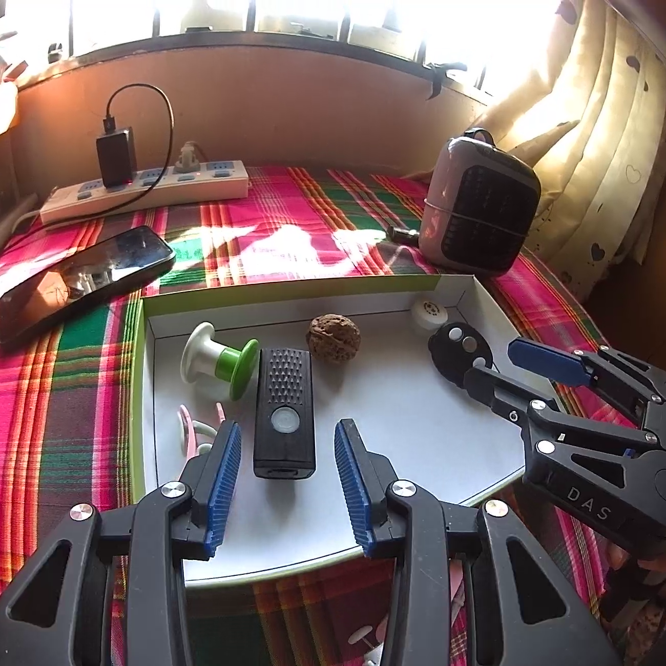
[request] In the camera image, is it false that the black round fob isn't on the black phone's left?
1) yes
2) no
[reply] 2)
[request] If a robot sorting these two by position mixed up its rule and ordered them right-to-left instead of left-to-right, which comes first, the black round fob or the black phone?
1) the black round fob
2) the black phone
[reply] 1)
